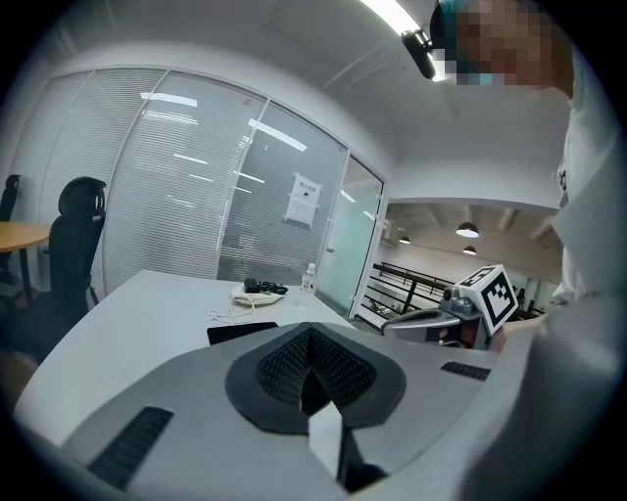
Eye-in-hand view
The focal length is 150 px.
the point at (258,344) depth (from camera) (m): 0.07
the point at (299,179) depth (from camera) (m): 1.42
the point at (368,290) depth (from camera) (m): 2.90
the point at (188,180) depth (from camera) (m): 0.91
the point at (204,128) depth (from camera) (m): 0.87
the point at (361,156) depth (from camera) (m): 1.80
straight-line distance the point at (299,179) to the point at (204,128) (m): 1.01
Distance (the point at (258,344), the point at (322,117)) (m): 2.13
